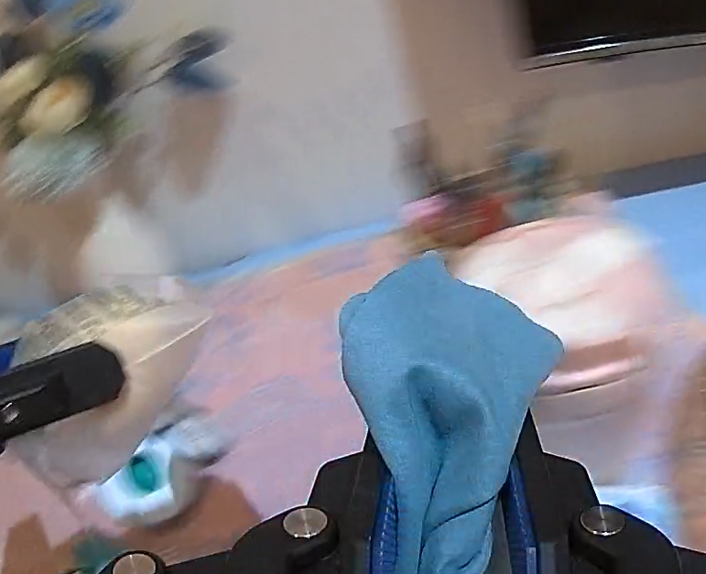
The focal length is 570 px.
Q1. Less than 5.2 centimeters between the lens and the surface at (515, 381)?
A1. no

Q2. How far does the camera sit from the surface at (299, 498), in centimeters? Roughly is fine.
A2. Approximately 33 centimeters.

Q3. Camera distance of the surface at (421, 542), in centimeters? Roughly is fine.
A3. 9 centimeters or so.

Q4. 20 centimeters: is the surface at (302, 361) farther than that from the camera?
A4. yes

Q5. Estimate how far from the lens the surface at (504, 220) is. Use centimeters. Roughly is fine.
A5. Somewhere near 26 centimeters.

